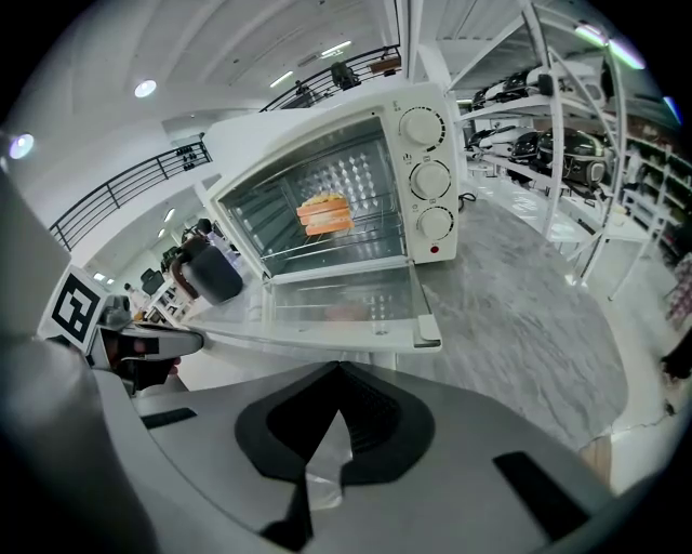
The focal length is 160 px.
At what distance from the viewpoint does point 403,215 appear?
0.216 metres

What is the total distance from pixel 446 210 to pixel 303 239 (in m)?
0.407

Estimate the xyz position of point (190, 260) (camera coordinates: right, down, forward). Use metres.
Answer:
(-0.414, -0.055, 0.350)

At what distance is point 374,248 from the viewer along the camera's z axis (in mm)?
333

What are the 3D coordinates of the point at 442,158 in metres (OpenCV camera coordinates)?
(0.121, -0.145, 0.148)

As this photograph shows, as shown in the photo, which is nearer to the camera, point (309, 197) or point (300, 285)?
point (300, 285)

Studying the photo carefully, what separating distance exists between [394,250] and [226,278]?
470mm

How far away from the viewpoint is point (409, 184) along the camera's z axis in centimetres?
18.2

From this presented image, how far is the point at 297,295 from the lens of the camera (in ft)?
1.128

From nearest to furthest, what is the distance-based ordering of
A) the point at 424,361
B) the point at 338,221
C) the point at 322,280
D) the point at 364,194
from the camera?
the point at 424,361 → the point at 338,221 → the point at 322,280 → the point at 364,194

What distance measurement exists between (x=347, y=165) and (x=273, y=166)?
0.801 ft

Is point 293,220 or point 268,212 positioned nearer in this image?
point 268,212

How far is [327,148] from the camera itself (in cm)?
22.5

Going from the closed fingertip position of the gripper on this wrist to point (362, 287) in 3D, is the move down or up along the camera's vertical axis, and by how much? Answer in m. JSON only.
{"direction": "up", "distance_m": 0.040}

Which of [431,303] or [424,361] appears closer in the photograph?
[424,361]

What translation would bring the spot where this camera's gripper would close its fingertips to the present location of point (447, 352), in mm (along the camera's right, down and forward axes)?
(132, 32, 57)

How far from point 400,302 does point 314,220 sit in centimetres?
22.0

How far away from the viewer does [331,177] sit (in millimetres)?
415

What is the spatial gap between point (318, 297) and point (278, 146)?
260mm

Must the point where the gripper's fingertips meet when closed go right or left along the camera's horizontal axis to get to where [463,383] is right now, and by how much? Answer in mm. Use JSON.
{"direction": "right", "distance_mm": 136}

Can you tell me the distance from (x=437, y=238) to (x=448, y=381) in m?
0.189

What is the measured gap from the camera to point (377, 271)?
1.014ft

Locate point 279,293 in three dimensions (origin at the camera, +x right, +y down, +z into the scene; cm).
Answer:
(-14.9, 3.3, 37.6)

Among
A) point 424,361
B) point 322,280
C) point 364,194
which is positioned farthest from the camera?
point 364,194

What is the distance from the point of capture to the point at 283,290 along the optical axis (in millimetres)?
380

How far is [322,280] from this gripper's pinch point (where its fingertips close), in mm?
255

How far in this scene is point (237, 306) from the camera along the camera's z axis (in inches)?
16.07
